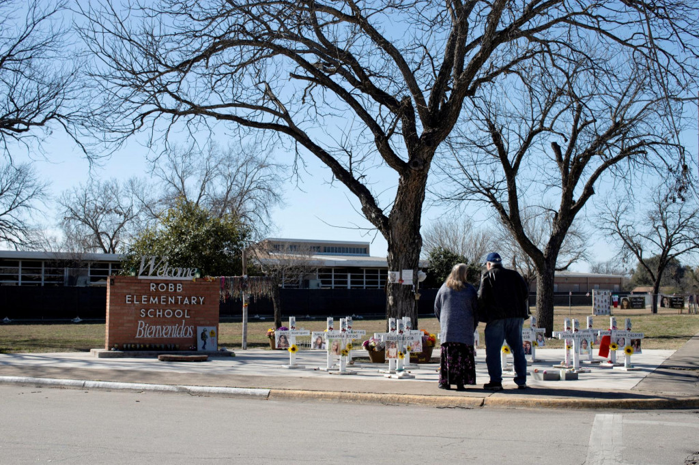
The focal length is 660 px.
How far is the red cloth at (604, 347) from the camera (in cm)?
1239.1
